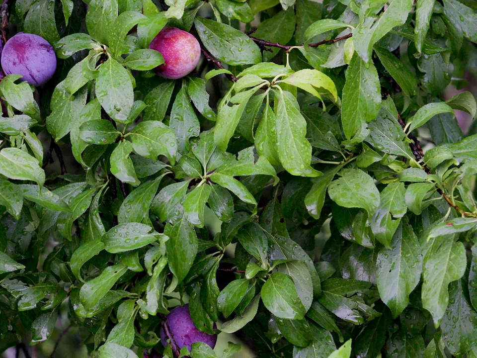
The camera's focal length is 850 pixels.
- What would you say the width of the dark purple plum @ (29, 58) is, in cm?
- 4.8 cm
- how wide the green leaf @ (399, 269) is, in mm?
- 35 mm
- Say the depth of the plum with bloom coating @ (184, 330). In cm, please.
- 73.2 cm
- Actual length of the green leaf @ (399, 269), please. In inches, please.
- 2.8 in
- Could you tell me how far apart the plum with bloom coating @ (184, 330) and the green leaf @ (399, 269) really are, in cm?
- 19.1 cm
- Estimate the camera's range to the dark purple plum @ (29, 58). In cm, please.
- 70.8 cm
